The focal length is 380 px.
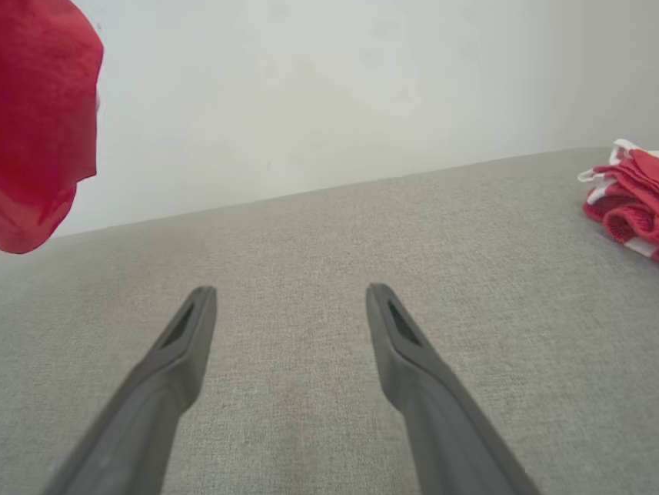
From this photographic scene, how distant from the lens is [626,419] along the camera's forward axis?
171 mm

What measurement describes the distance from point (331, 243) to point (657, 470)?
0.799 ft

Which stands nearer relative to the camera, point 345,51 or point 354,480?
point 354,480

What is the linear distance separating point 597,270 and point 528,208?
0.097 meters

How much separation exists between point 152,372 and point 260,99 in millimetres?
571

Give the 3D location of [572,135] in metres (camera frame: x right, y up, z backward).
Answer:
(0.371, 0.170, -0.611)

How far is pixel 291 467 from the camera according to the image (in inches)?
6.73

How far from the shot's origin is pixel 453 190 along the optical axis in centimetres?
39.3

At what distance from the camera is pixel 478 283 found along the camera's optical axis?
10.12 inches

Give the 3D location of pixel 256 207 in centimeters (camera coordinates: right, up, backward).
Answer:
(-8.8, 4.8, -45.4)

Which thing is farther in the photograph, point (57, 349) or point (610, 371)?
point (57, 349)

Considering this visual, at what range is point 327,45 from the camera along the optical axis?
55.5 cm

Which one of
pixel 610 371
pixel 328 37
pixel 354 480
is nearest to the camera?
pixel 354 480

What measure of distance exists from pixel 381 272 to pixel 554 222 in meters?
0.148

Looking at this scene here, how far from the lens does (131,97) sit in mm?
578

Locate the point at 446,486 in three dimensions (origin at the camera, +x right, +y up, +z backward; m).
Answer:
(0.020, -0.040, -0.060)

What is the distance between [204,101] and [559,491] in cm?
61.2

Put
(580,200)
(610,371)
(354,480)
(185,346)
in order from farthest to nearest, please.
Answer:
(580,200)
(610,371)
(354,480)
(185,346)

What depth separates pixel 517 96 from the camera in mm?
586

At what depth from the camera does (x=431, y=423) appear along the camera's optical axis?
0.227 feet

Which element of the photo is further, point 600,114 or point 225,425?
point 600,114

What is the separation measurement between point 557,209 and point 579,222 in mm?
26

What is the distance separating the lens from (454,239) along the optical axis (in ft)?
1.007
